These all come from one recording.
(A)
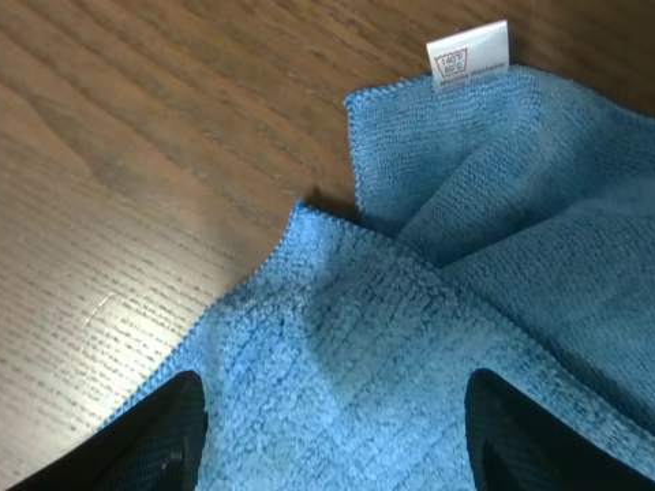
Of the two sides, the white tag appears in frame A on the right.
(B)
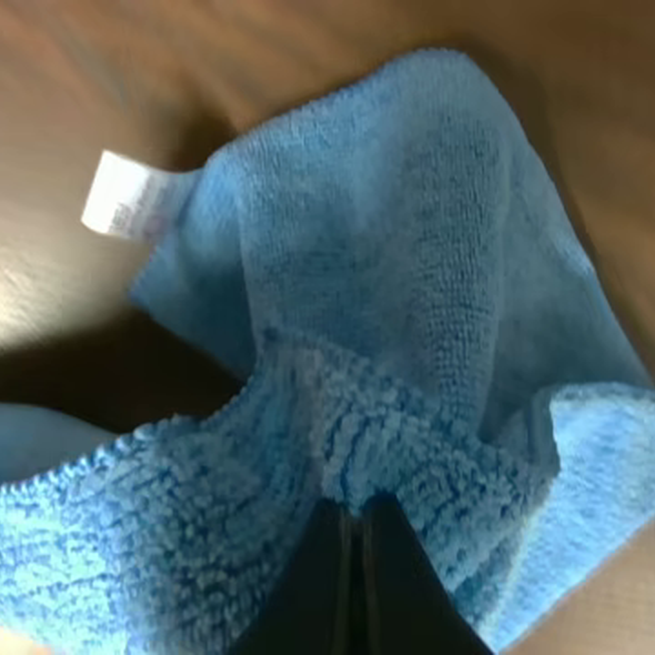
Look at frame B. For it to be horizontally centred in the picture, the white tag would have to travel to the right.
